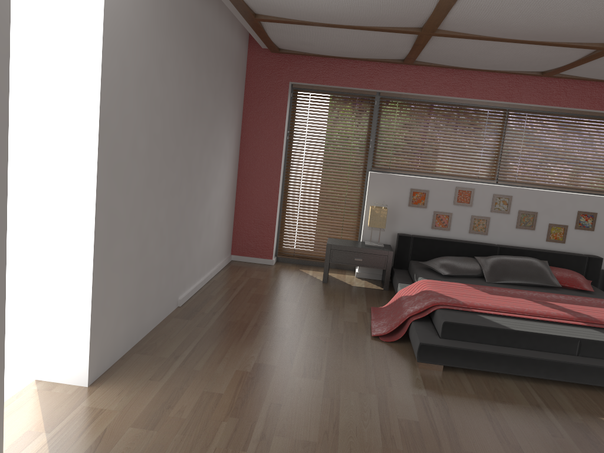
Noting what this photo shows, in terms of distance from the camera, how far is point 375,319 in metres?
4.37

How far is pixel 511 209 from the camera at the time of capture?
5708 mm

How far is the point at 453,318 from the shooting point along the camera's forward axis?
146 inches

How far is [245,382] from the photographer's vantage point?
3081 millimetres

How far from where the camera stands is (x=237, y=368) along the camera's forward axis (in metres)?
3.25

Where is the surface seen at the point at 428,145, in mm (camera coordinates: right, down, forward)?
(1458, -934, 6026)

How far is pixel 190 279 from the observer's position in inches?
181

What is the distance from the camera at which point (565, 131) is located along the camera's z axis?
582 cm

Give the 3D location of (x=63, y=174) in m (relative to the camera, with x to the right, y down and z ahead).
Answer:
(-1.22, -0.27, 2.68)

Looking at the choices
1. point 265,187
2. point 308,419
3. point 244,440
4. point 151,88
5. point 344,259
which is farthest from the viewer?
point 265,187

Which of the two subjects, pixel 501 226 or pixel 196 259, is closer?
pixel 196 259

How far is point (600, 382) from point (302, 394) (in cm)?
199

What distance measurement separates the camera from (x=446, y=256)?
5252mm

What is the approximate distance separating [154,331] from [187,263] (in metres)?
0.86

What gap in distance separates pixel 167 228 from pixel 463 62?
311cm

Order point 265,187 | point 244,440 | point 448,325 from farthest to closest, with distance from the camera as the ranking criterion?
1. point 265,187
2. point 448,325
3. point 244,440

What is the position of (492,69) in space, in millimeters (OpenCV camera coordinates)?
(1903, -1572, 5232)

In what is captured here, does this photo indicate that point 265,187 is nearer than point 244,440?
No

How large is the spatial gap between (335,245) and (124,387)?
302 centimetres

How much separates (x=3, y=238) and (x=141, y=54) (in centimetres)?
149

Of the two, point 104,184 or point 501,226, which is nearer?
point 104,184

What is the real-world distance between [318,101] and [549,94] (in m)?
2.49

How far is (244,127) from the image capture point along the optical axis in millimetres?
5952
